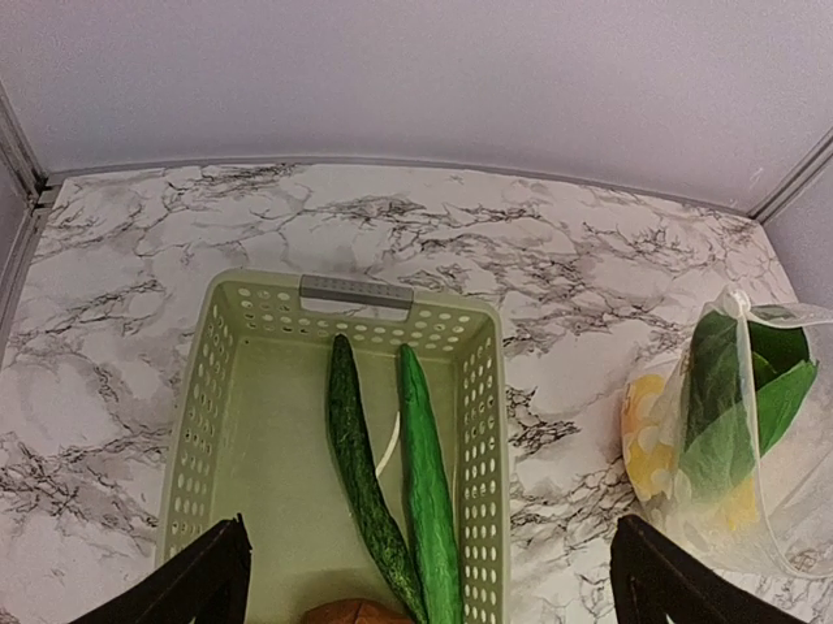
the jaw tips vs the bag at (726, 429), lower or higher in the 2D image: Lower.
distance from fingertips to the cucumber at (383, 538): 21 cm.
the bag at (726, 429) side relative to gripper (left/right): Right.
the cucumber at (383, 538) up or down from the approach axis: Down.
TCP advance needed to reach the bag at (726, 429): 10 cm.
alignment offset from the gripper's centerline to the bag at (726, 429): Right: 17 cm, down: 6 cm.
